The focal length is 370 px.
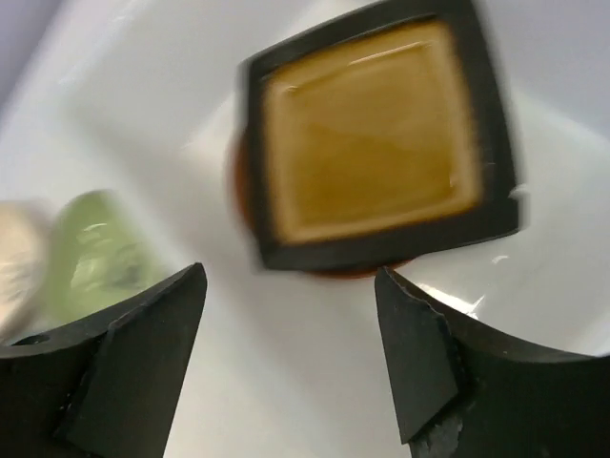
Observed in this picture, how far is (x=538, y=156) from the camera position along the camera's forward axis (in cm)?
29.3

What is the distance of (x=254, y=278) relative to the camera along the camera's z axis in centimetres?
34.7

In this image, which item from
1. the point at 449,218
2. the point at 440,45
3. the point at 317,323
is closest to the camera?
the point at 449,218

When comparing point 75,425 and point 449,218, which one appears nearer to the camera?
point 75,425

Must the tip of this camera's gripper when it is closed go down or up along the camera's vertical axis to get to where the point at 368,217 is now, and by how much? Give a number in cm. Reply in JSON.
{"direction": "up", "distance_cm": 3.0}

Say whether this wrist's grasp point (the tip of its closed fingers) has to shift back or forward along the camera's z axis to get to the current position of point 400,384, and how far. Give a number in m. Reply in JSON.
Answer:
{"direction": "back", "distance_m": 0.034}

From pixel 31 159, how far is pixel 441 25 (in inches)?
20.72

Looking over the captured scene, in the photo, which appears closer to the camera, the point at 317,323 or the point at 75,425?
the point at 75,425

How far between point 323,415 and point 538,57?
1.059 feet

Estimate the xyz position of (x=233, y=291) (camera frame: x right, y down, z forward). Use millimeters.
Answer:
(-68, 53, 351)

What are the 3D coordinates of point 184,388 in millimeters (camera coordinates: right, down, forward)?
(-111, 142, 342)

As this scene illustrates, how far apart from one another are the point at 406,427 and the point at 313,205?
208 mm

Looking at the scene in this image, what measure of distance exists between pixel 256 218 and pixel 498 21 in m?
0.240

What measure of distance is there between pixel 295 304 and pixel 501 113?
8.43 inches

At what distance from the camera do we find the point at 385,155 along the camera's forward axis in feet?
0.942

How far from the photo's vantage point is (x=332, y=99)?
0.315m

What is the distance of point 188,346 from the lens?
0.132 metres

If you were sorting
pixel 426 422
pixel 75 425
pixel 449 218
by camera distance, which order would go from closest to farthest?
pixel 75 425 → pixel 426 422 → pixel 449 218

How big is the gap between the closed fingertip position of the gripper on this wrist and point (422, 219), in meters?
0.139

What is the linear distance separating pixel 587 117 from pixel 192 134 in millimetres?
346

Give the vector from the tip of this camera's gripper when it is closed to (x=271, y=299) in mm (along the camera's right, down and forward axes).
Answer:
(-24, 41, 187)

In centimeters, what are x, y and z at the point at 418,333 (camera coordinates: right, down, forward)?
(3.0, 2.6, 9.8)

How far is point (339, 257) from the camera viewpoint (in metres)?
0.275

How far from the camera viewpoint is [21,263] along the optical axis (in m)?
0.454

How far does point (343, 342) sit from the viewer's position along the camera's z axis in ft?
1.005

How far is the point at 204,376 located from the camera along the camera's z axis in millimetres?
338

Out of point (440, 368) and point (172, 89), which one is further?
point (172, 89)
